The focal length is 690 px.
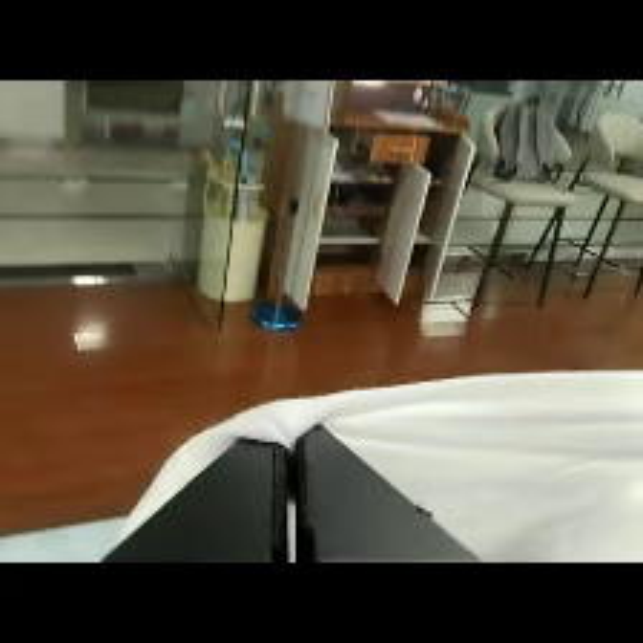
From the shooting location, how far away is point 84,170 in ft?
9.362

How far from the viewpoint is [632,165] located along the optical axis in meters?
3.622
